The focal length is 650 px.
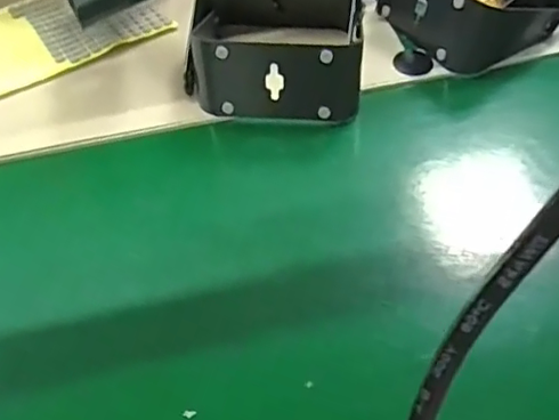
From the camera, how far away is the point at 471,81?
0.631 m

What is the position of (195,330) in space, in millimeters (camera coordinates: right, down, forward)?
(-59, 84, 452)

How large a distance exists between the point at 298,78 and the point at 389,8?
0.568 feet

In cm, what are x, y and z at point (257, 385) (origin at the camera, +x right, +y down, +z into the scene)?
(-1.5, 11.6, 43.0)

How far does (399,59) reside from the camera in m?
0.630

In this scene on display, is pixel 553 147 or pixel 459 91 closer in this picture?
pixel 553 147

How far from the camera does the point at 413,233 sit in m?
0.501

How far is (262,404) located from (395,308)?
11.5 cm

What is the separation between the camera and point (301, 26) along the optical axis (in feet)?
2.214

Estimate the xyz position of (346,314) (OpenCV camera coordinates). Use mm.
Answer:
(48, 74, 460)

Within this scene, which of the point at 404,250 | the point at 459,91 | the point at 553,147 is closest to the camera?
the point at 404,250

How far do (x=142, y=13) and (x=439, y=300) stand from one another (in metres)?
0.444

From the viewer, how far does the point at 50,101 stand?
24.60 inches

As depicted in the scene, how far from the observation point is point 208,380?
1.411 feet

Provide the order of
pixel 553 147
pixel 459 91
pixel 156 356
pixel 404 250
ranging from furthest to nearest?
1. pixel 459 91
2. pixel 553 147
3. pixel 404 250
4. pixel 156 356

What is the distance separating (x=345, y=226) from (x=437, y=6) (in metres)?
0.241

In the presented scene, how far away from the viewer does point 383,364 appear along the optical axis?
0.435m

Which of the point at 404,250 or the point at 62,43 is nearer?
the point at 404,250

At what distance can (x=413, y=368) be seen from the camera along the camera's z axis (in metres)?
0.430

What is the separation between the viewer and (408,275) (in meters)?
0.475

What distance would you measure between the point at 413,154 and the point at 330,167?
0.245 ft

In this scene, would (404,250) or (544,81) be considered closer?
(404,250)

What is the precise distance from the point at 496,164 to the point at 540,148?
0.158 feet
